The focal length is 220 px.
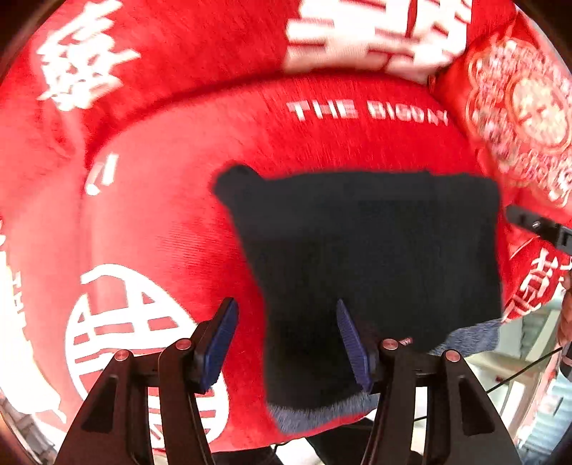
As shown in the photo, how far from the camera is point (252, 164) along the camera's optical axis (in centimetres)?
22.8

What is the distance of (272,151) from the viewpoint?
233mm

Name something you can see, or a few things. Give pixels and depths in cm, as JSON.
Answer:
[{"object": "red blanket", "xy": [171, 221], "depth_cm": 21.3}, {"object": "pants", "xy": [371, 250], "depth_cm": 16.0}]

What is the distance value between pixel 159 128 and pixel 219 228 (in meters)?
0.17

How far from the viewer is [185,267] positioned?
0.679 feet

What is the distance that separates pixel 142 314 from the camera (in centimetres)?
19.7

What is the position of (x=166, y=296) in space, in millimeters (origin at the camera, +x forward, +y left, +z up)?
(201, 127, -57)

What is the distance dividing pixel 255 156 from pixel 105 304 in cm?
26.3

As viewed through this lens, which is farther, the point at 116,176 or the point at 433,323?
the point at 116,176

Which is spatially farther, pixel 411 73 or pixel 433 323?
pixel 411 73

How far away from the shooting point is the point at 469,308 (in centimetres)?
15.9

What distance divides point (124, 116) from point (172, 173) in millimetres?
129

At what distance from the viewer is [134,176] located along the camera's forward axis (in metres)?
0.22

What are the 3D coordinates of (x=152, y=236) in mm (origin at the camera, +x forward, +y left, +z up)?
(210, 149, 5)

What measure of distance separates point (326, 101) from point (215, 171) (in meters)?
0.17

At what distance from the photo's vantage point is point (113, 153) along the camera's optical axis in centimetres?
22.2

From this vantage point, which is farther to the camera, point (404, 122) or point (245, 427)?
point (404, 122)

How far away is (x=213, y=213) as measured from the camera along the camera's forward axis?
0.22 metres
